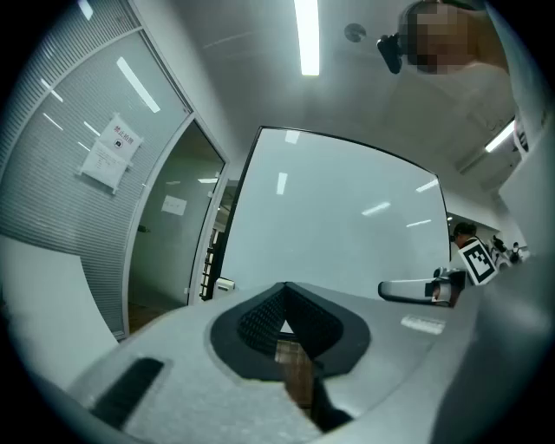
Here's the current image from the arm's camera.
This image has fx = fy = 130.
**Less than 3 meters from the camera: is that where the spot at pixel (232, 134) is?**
yep

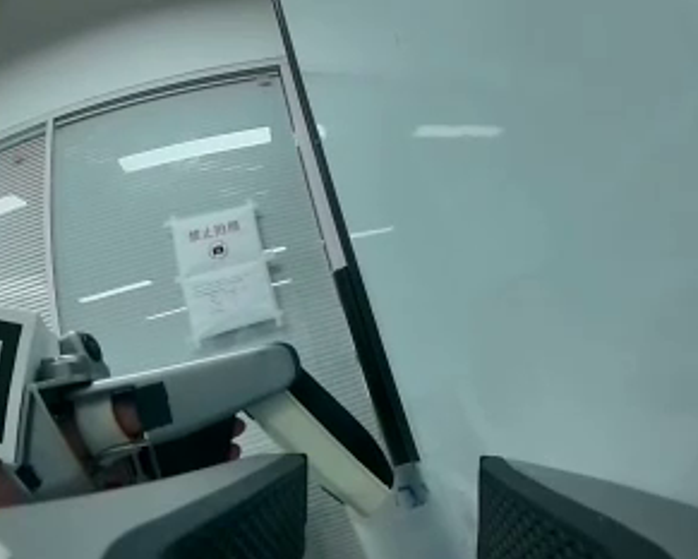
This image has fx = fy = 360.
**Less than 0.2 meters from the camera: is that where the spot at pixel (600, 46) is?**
yep

